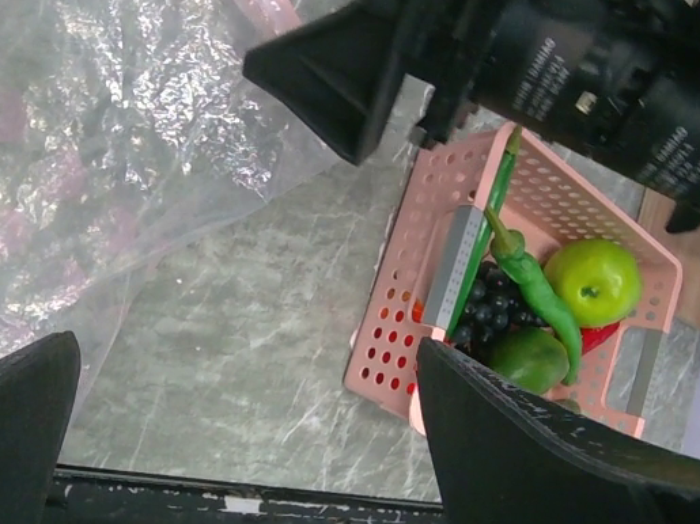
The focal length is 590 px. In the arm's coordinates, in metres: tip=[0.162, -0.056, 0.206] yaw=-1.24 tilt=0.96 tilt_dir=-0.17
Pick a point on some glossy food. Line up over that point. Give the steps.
Glossy food: pixel (593, 280)
Going straight down, the gripper lands at: (52, 281)
Error right in the image ≈ 0.411 m
Error up in the image ≈ -0.012 m
Image right, in the arm's axes = (cos(yaw), sin(yaw)) = (cos(-1.24), sin(-1.24)) = (0.325, -0.946)
Image up, in the arm's axes = (-sin(yaw), cos(yaw)) = (0.946, 0.325)
Move = error right × image right + error up × image up = 0.411 × (0.325, -0.946) + (-0.012) × (0.946, 0.325) = (0.122, -0.393) m
Goal = tip + move = (0.162, -0.056) + (0.122, -0.393) = (0.284, -0.449) m
Distance to move = √(0.122² + (-0.393)²) = 0.412 m
Lined up to begin with (within 0.02 m)? 0.412 ≥ 0.02, so no
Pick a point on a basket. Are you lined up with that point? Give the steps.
Basket: pixel (396, 329)
Going straight down, the gripper lands at: (52, 281)
Error right in the image ≈ 0.213 m
Error up in the image ≈ -0.039 m
Image right, in the arm's axes = (cos(yaw), sin(yaw)) = (cos(-1.24), sin(-1.24)) = (0.325, -0.946)
Image up, in the arm's axes = (-sin(yaw), cos(yaw)) = (0.946, 0.325)
Move = error right × image right + error up × image up = 0.213 × (0.325, -0.946) + (-0.039) × (0.946, 0.325) = (0.032, -0.214) m
Goal = tip + move = (0.162, -0.056) + (0.032, -0.214) = (0.194, -0.270) m
Distance to move = √(0.032² + (-0.214)²) = 0.216 m
Lined up (within 0.02 m)? 0.216 ≥ 0.02, so no
